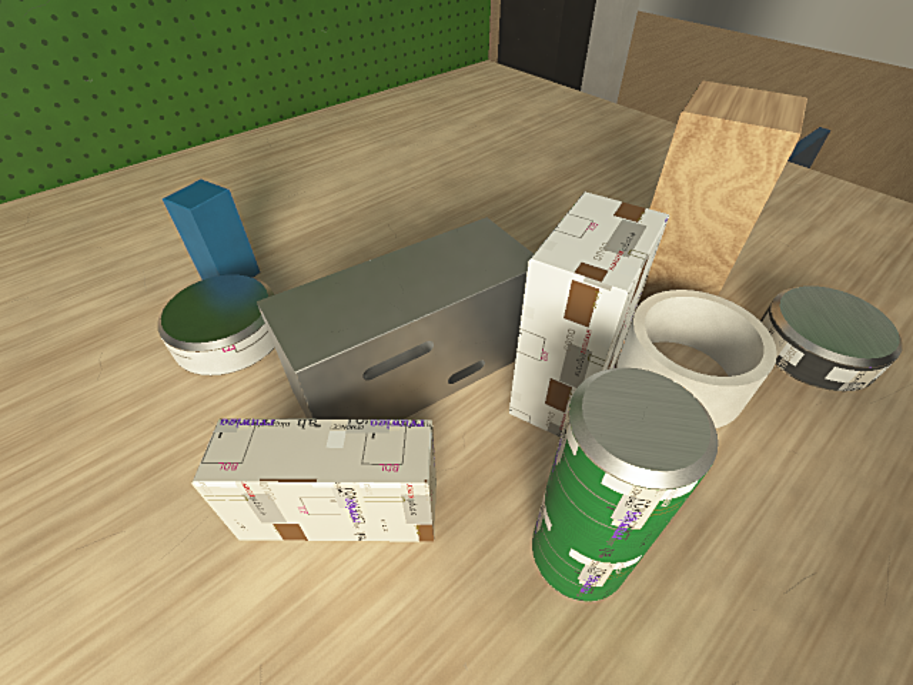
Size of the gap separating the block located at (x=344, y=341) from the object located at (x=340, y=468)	1.6 cm
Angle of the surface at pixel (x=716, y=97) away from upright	90°
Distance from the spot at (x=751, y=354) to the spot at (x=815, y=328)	5.9 cm
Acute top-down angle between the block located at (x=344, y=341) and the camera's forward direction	57°
